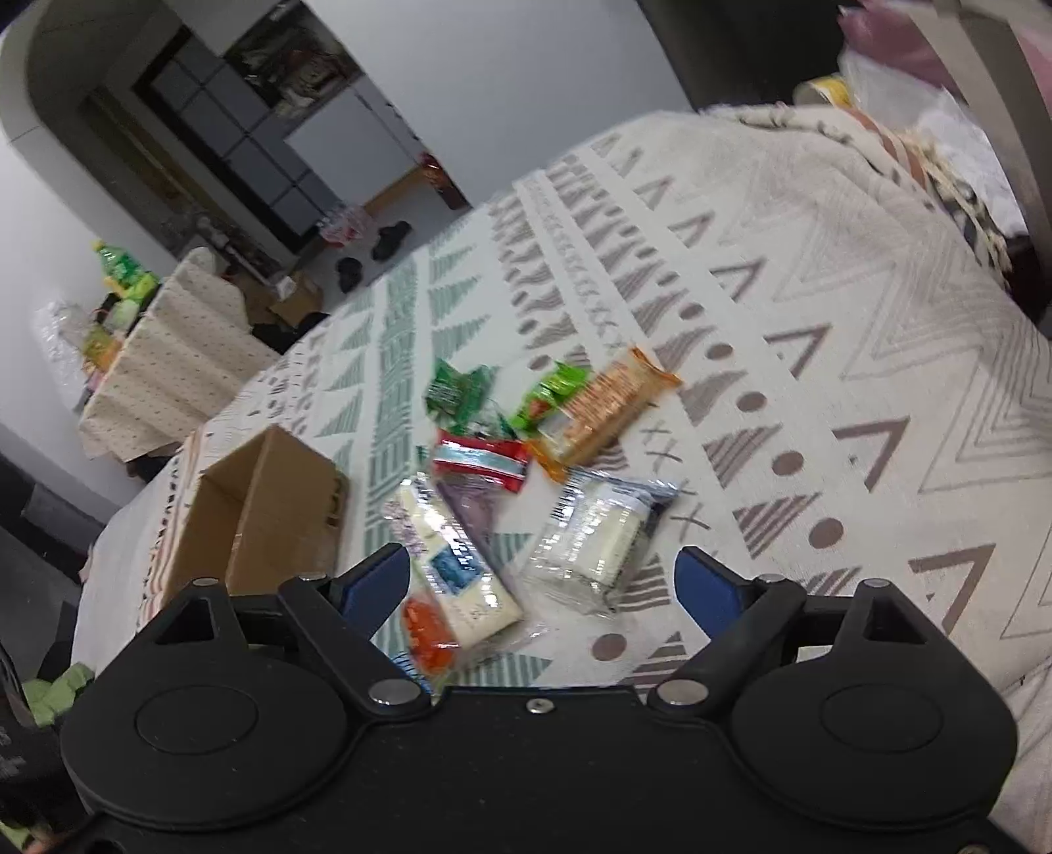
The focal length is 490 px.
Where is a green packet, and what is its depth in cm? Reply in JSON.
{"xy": [557, 387], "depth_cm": 33.0}
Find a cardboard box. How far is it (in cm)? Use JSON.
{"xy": [264, 517], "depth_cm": 32.8}
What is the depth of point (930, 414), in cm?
19.1
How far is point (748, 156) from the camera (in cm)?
34.7
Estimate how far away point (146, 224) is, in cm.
216.0
